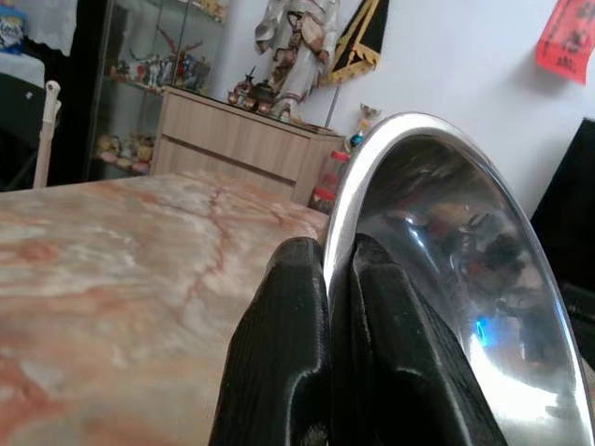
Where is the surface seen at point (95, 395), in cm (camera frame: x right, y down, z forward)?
(-14.6, 12.5, 27.5)

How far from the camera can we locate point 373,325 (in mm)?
65

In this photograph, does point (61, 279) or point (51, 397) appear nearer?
point (51, 397)

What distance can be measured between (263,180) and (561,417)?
1199 mm

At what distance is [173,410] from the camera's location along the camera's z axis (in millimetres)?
283

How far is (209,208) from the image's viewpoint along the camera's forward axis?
29.24 inches

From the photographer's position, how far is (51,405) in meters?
0.259

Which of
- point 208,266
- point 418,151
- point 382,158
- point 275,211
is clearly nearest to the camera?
point 382,158

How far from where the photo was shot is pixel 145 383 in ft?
0.977

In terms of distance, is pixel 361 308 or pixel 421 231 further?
pixel 421 231

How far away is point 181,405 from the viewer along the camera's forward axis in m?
0.289

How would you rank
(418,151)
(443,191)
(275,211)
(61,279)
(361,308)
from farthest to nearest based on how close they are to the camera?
(275,211)
(61,279)
(443,191)
(418,151)
(361,308)

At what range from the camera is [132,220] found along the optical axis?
1.910 ft

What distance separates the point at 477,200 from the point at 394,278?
13.1cm

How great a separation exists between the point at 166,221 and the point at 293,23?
112.7cm

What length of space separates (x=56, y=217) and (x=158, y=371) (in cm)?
31.7

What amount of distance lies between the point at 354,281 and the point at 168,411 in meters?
0.260

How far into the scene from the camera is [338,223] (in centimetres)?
9.0

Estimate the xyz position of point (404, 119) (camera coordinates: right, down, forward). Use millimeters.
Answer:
(34, -33, 122)

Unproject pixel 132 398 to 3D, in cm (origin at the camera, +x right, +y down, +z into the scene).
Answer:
(-12.2, 13.0, 28.1)

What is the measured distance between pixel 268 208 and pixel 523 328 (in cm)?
71.2

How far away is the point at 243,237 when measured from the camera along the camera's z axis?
65.6cm

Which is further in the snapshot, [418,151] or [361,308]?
[418,151]
